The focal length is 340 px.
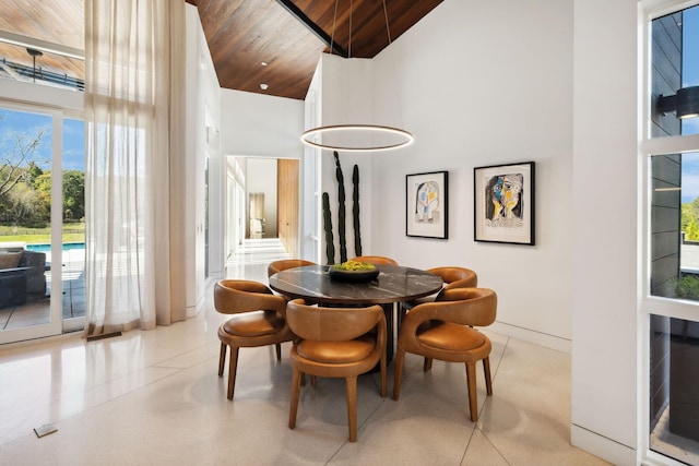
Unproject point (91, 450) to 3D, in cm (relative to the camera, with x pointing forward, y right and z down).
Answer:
(186, -143, 120)

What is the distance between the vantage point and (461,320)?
2.18m

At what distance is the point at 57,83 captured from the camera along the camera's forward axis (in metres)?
3.52

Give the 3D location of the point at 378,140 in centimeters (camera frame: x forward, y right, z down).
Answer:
(545, 47, -150)

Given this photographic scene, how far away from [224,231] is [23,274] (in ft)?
12.2

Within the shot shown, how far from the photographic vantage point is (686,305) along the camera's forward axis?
5.09ft

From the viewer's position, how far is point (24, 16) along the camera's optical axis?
3.34 metres

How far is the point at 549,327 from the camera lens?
11.0ft

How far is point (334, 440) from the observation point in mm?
1955

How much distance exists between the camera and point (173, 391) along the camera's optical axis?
8.20 ft

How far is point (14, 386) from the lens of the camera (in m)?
2.54

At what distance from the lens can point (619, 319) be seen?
5.62 ft

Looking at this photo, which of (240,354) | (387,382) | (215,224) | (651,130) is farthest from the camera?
(215,224)

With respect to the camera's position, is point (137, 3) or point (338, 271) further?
point (137, 3)

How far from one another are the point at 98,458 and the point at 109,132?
10.2ft

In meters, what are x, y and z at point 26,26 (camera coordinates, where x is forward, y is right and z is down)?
(3.40, -3.26, -2.08)

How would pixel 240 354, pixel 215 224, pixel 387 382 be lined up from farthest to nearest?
pixel 215 224, pixel 240 354, pixel 387 382

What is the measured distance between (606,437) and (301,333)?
1.72 meters

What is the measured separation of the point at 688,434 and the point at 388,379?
173cm

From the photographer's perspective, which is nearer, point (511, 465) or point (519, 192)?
point (511, 465)

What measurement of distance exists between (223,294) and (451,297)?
1711mm

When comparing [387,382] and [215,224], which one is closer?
[387,382]

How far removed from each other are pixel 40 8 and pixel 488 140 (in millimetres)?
4821
